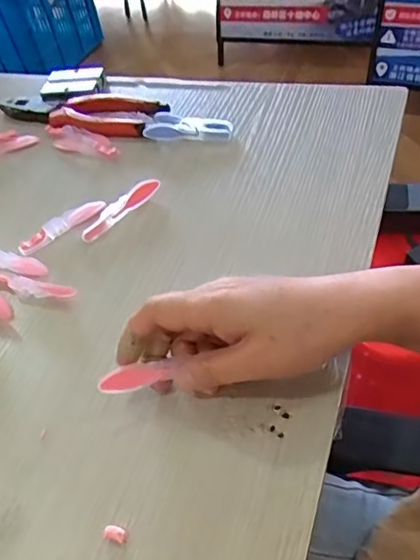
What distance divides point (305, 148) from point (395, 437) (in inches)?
9.71

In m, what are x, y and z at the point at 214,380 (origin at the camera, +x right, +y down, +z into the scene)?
(0.002, 0.056, 0.294)

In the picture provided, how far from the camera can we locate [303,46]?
8.291 feet

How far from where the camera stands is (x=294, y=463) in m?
0.289

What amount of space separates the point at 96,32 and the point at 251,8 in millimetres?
728

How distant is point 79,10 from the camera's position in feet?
7.595

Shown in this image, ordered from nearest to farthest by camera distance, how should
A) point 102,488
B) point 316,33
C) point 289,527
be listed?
point 289,527, point 102,488, point 316,33

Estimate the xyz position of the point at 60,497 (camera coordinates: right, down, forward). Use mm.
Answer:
(-85, 124, 298)

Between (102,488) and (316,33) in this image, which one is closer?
(102,488)

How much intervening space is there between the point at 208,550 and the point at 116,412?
101 mm

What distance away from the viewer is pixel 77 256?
42.3 cm

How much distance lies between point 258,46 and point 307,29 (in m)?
0.377

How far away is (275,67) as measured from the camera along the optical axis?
8.333 feet

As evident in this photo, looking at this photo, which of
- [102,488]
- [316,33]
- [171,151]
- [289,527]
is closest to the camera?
[289,527]

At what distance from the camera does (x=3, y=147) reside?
1.754 ft

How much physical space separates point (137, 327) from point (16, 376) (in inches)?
4.35

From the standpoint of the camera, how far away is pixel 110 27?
256.5 cm

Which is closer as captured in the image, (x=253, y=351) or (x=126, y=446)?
(x=253, y=351)

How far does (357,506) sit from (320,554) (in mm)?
45

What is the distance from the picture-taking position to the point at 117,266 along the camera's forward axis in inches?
16.36

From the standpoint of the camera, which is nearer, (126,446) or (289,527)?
(289,527)

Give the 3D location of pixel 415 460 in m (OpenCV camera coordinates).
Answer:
(0.152, 0.134, 0.394)

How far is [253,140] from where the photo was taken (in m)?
0.485
